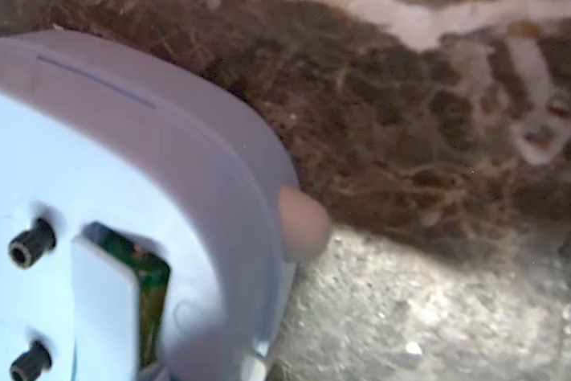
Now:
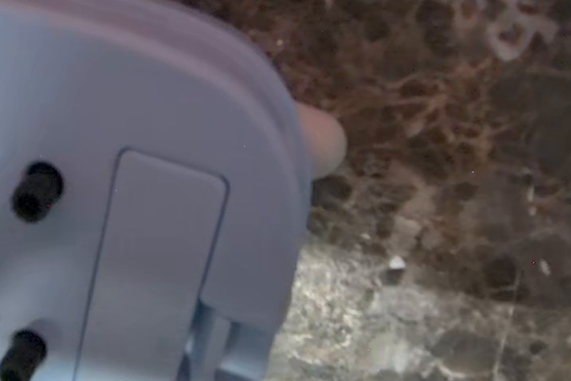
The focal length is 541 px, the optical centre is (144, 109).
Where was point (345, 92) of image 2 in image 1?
[357, 172]
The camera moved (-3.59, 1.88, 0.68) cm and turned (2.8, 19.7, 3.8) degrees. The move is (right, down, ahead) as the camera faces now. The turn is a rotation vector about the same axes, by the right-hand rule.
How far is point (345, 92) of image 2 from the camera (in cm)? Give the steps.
Match in image 1: (357, 172)
Lens distortion: small
Without the rotation = (357, 172) rotated by (-2.8, -19.7, -3.8) degrees = (166, 186)
Parallax in x = 166 - 345 = -179 px
Pixels from centre = 166 - 144 = 22 px
Depth = (focal length * move right - pixels from centre * move ahead) / parallax = (541 * (-3.59) - 22 * 0.68) / (-179) = (-1942.19 - 14.96) / (-179) = -1957.15 / (-179) = 10.9 cm
